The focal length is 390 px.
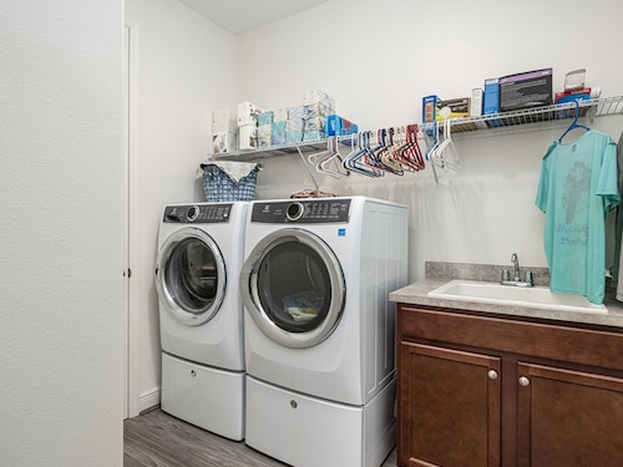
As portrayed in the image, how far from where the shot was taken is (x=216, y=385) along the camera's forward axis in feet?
7.10

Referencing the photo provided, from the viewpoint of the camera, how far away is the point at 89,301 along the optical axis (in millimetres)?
784

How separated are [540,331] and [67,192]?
1.61m

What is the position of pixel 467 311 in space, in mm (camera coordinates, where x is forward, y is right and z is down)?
(1661, 646, 328)

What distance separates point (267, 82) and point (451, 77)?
4.55 feet

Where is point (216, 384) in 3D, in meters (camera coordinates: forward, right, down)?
(2.16, -0.54, 0.85)

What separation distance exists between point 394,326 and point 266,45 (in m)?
2.34

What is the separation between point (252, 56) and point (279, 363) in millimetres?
2427

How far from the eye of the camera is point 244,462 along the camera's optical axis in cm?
194

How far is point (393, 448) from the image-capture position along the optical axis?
6.93 ft

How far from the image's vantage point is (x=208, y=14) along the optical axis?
9.53 feet

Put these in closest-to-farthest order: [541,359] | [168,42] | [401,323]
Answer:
[541,359], [401,323], [168,42]

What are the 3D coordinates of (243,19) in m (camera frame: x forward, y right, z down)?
(3.00, -0.52, -1.62)

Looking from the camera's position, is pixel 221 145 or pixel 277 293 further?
pixel 221 145

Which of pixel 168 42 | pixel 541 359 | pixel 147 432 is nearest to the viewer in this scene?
pixel 541 359

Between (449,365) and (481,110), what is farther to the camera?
(481,110)

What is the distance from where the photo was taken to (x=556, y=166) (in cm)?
192

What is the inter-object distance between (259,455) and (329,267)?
43.0 inches

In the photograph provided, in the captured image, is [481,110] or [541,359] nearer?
[541,359]

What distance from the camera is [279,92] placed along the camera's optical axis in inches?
118

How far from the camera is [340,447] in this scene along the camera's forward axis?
176 centimetres

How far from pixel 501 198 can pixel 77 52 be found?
2.08 metres

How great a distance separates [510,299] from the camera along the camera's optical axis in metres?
2.04
